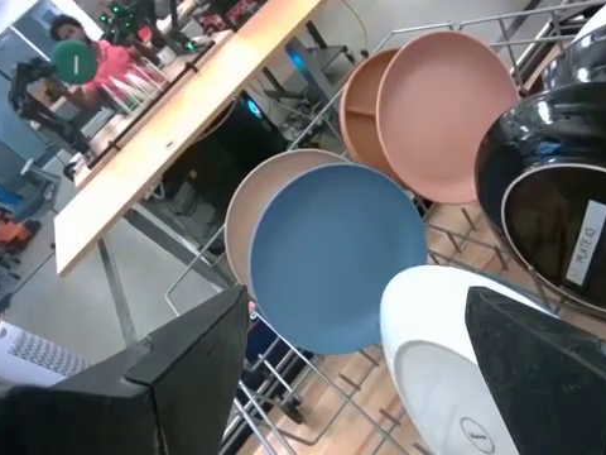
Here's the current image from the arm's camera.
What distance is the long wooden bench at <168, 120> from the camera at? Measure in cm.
198.3 centimeters
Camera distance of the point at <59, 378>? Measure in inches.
60.3 inches
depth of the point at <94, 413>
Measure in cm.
4.6 centimeters
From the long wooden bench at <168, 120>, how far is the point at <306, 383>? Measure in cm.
175.4 centimeters
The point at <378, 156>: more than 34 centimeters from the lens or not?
yes
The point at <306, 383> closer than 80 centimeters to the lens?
yes
